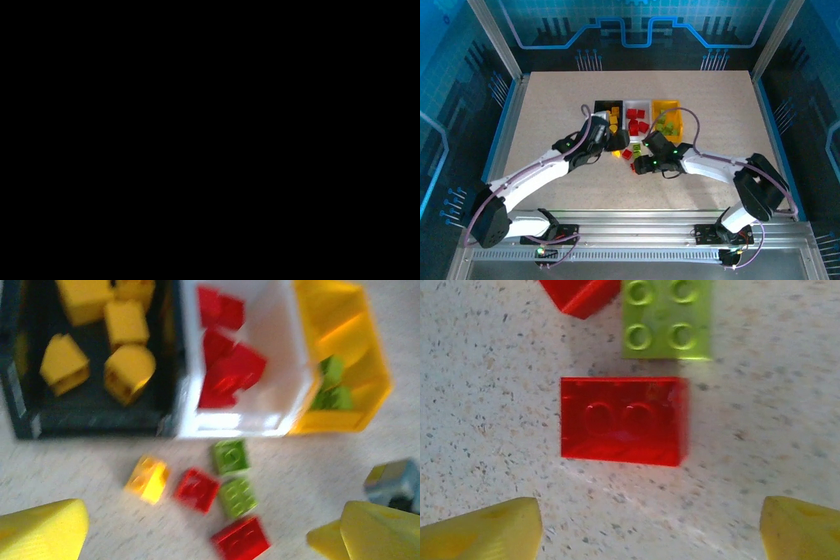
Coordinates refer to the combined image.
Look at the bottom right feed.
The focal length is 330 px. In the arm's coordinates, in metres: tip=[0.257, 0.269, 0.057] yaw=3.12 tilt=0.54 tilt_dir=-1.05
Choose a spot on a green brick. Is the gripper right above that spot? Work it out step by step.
Green brick: at (667, 313)
Spot straight below the gripper: (682, 474)
Error right in the image: about 0.000 m
Error up in the image: about 0.063 m
Image right, in the arm's axes = (cos(yaw), sin(yaw)) = (cos(3.12), sin(3.12)) = (-1.000, 0.022)
Image up, in the arm's axes = (-sin(yaw), cos(yaw)) = (-0.022, -1.000)
Move = error right * image right + error up * image up = 0.000 * (-1.000, 0.022) + 0.063 * (-0.022, -1.000) = (-0.001, -0.063) m
New position = tip + move = (0.257, 0.269) + (-0.001, -0.063) = (0.256, 0.206) m
Length of the move = sqrt((-0.001)^2 + (-0.063)^2) = 0.063 m
Lined up (within 0.02 m)? 0.063 >= 0.02, so no
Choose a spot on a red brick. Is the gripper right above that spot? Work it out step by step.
Red brick: at (623, 420)
Spot straight below the gripper: (682, 474)
Error right in the image: about -0.018 m
Error up in the image: about 0.025 m
Image right, in the arm's axes = (cos(yaw), sin(yaw)) = (cos(3.12), sin(3.12)) = (-1.000, 0.022)
Image up, in the arm's axes = (-sin(yaw), cos(yaw)) = (-0.022, -1.000)
Move = error right * image right + error up * image up = -0.018 * (-1.000, 0.022) + 0.025 * (-0.022, -1.000) = (0.017, -0.025) m
New position = tip + move = (0.257, 0.269) + (0.017, -0.025) = (0.274, 0.244) m
Length of the move = sqrt(0.017^2 + (-0.025)^2) = 0.030 m
Lined up (within 0.02 m)? 0.030 >= 0.02, so no
